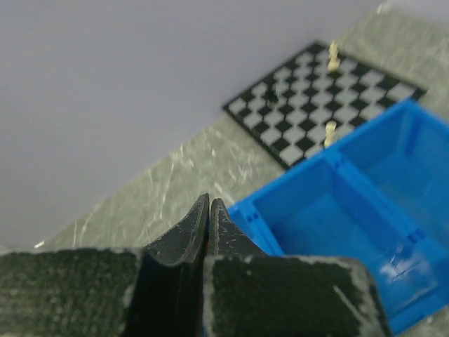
The gripper's remaining advance to be level with the blue bin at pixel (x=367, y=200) is 4.8 inches.
Compared with the fingertips, the blue bin sits off to the side by 7.7 inches to the right.
